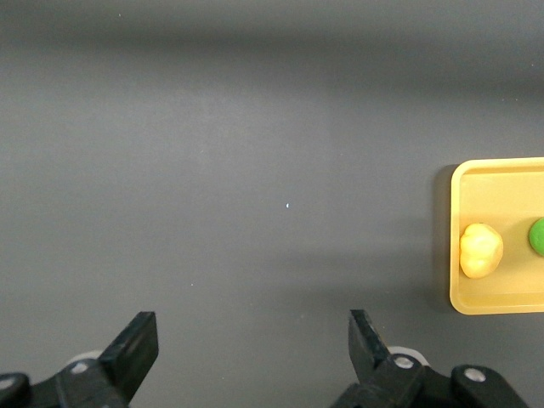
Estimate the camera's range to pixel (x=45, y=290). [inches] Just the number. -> 22.9
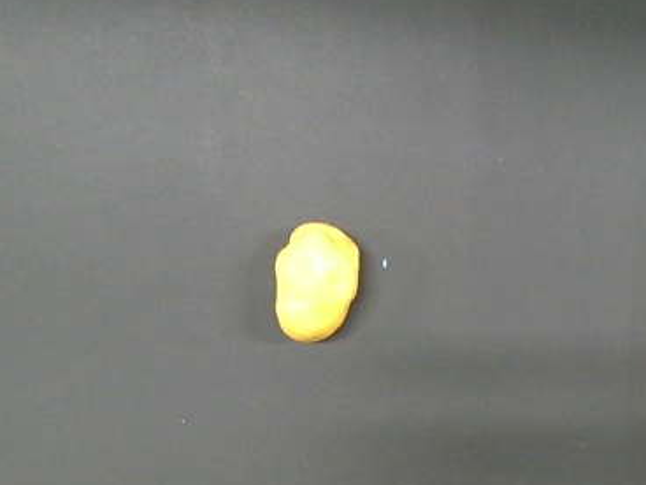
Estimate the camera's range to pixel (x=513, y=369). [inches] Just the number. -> 22.3
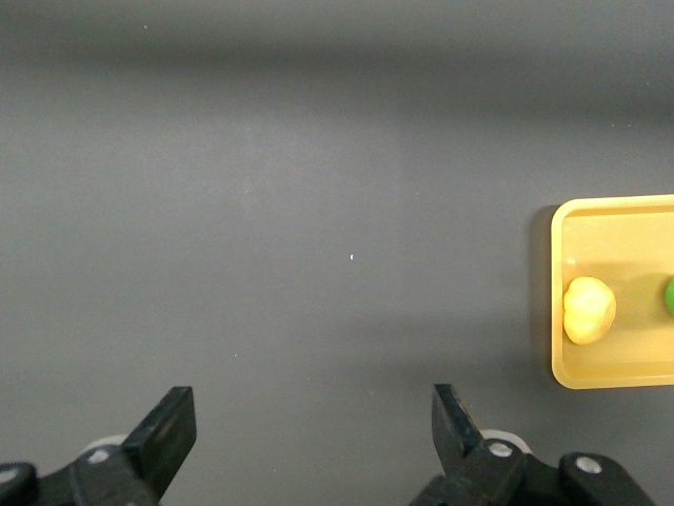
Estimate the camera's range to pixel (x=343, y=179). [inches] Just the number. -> 22.4
